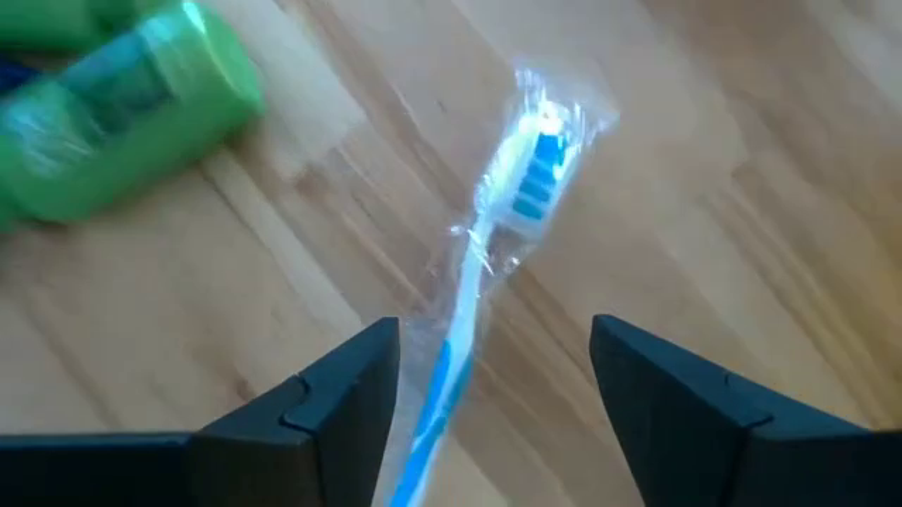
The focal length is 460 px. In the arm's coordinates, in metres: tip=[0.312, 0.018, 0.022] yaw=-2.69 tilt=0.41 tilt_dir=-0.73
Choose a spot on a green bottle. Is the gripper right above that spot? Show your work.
Green bottle: at (107, 126)
Where the gripper would land: (512, 313)
Offset right in the picture: about -0.116 m
Offset up in the picture: about 0.055 m
Picture right, in the arm's axes = (cos(yaw), sin(yaw)) = (cos(-2.69), sin(-2.69)) = (-0.900, -0.436)
Picture up, in the arm's axes = (-sin(yaw), cos(yaw)) = (0.436, -0.900)
Move = offset right * picture right + offset up * picture up = -0.116 * (-0.900, -0.436) + 0.055 * (0.436, -0.900) = (0.128, 0.001) m
Goal = tip + move = (0.312, 0.018) + (0.128, 0.001) = (0.440, 0.019) m
Length of the move = sqrt(0.128^2 + 0.001^2) = 0.128 m
Lined up (within 0.02 m)? 0.128 >= 0.02, so no
